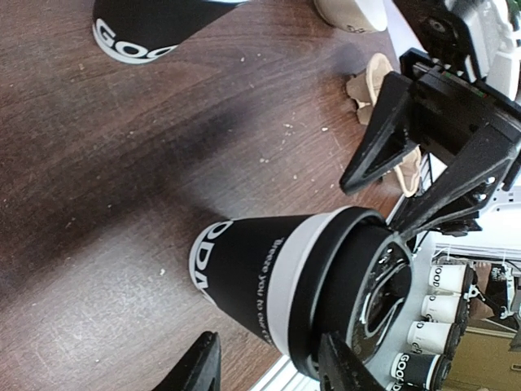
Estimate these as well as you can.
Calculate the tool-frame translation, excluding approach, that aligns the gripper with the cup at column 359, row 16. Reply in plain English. In the gripper's frame, pointing the fingers straight at the cup at column 359, row 16 calls for a shift of 10.1 centimetres to the right and 17.7 centimetres up.
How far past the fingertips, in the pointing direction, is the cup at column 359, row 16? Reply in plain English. Measured along the approach axis, the fingertips are short of the cup at column 359, row 16 by 25.6 centimetres.
